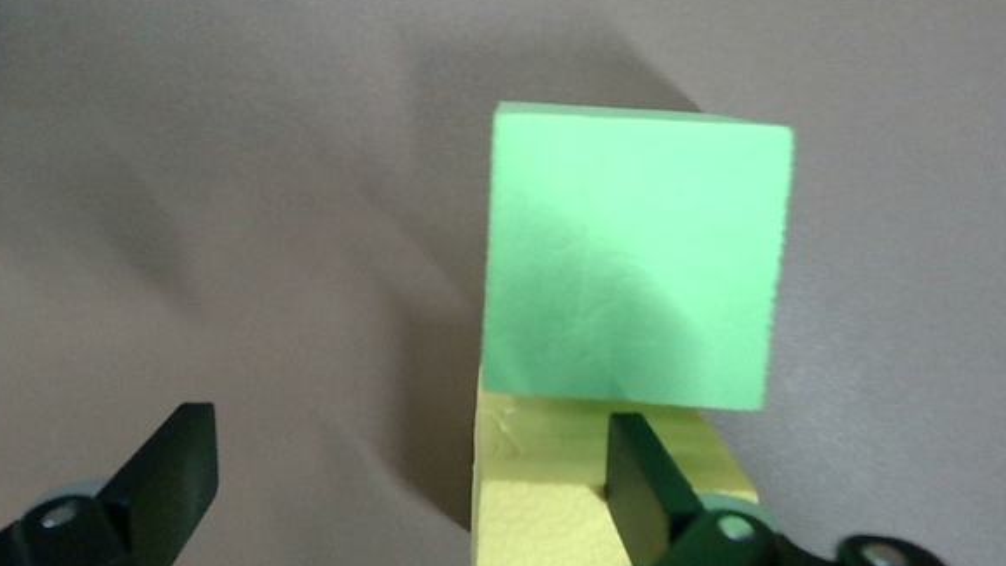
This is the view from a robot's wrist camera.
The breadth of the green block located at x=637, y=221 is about 58 mm.
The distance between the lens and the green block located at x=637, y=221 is 134 mm.
